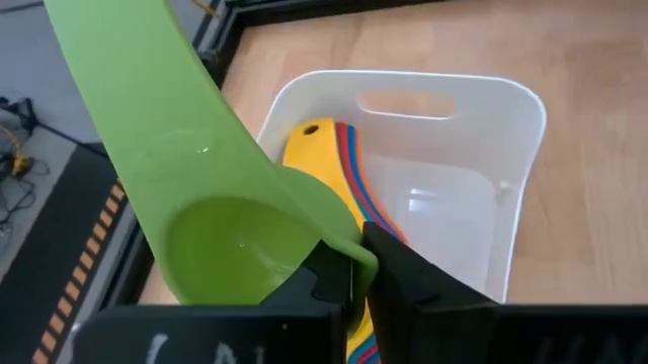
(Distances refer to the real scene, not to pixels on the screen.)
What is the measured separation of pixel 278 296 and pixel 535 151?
0.142 metres

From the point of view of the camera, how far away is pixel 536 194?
0.196 meters

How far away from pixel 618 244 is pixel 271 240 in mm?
187

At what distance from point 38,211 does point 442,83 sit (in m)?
2.080

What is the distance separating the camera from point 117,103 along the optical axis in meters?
0.067

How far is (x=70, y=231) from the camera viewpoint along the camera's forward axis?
58.37 inches

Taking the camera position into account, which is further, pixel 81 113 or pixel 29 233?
pixel 81 113

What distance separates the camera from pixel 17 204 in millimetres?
1684

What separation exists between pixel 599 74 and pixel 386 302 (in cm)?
24.2

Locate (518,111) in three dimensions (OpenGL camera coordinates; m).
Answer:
(0.087, 0.033, -0.148)

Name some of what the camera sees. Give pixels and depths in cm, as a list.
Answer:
- white basket (527, 131): 15.0 cm
- green measuring cup (233, 243): 10.6 cm

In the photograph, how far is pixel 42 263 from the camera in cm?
144.5

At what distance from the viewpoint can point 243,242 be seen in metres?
0.108

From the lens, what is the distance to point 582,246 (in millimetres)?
178

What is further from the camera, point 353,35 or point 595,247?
point 353,35

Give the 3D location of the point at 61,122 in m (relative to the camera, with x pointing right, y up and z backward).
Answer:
(-1.556, 0.367, -1.901)

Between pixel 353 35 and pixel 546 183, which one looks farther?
pixel 353 35

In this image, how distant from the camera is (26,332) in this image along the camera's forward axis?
1307 millimetres
